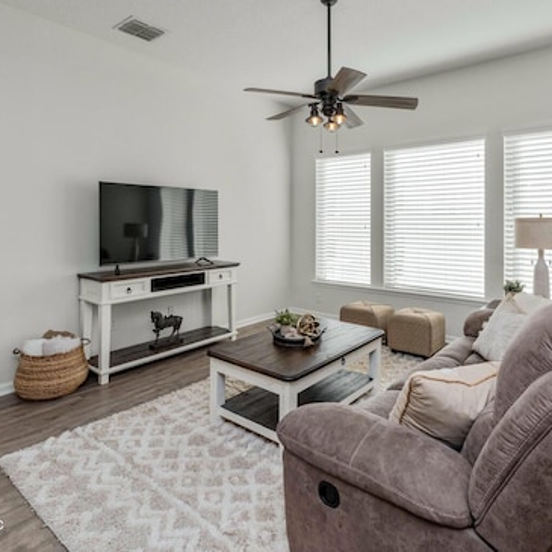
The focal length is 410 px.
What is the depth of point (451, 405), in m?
1.39
